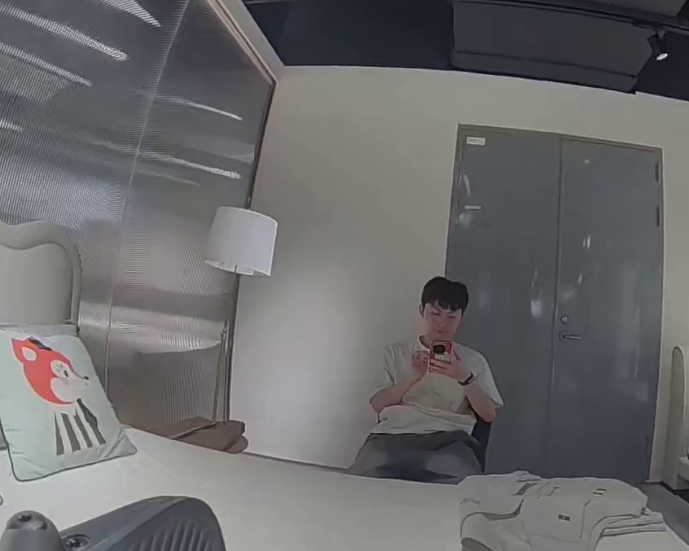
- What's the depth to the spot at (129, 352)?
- 2102 mm
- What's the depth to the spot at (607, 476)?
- 2460 mm
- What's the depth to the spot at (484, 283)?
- 2800 mm
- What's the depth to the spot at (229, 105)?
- 2820 mm
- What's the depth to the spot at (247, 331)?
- 3120 mm
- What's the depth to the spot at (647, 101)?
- 2661 mm
